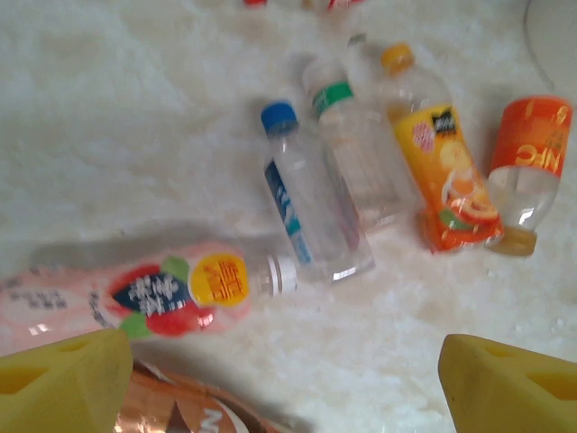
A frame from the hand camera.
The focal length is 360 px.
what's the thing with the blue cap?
a clear plastic bottle
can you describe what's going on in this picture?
several drink bottles are lying scattered on their sides, some clear and some with colourful labels in pink, orange and red. two yellow gripper fingers poke in from the bottom corners, and part of a round, whitish object shows at the top right.
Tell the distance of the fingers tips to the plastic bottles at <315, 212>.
Around 7.8 inches
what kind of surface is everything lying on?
it's a pale, cream-coloured surface with a marble-like pattern.
